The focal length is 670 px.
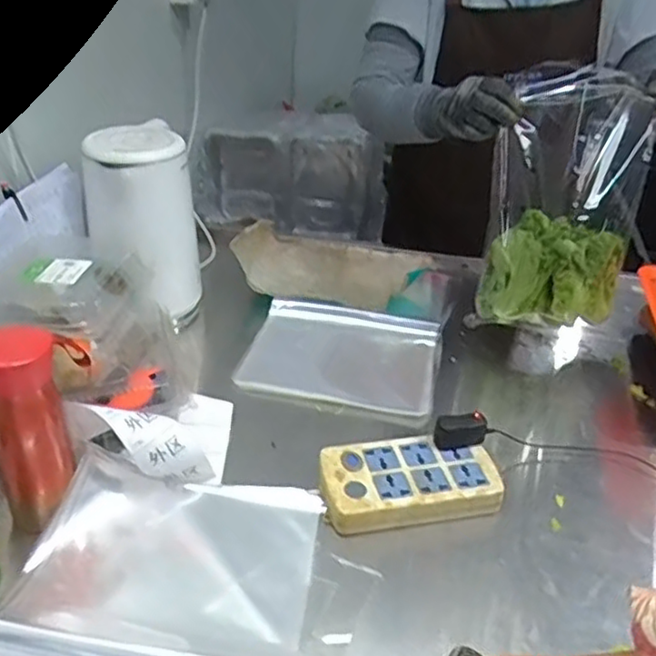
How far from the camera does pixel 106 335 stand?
726 millimetres

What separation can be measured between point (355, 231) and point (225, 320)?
529 millimetres

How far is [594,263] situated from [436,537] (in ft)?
1.341

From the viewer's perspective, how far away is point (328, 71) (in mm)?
1754

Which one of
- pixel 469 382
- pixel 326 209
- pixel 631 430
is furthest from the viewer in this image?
pixel 326 209

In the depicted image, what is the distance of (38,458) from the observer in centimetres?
61.3

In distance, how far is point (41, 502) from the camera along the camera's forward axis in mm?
641

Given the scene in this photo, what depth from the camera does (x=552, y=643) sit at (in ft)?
1.876

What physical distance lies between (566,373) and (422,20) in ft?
1.985

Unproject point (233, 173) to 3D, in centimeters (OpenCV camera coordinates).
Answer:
(-19.9, -32.4, 139.9)

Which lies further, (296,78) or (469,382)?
(296,78)

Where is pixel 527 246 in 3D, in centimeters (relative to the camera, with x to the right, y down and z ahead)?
(25.1, -10.2, 84.2)

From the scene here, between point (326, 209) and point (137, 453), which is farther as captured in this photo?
point (326, 209)

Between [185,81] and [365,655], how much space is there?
3.352 feet

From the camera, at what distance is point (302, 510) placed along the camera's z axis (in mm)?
659

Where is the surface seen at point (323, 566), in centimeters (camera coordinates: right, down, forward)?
(-0.4, 22.2, 62.1)

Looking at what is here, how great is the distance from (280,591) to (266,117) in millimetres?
1666

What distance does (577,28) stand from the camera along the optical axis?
3.509 feet

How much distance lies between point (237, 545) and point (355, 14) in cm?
131.9

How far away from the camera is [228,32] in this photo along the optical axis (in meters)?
1.844

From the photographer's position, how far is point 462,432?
72.3 cm

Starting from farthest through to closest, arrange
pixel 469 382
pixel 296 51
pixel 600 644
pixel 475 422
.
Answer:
pixel 296 51 > pixel 469 382 > pixel 475 422 > pixel 600 644

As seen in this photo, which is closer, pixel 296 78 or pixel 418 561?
pixel 418 561
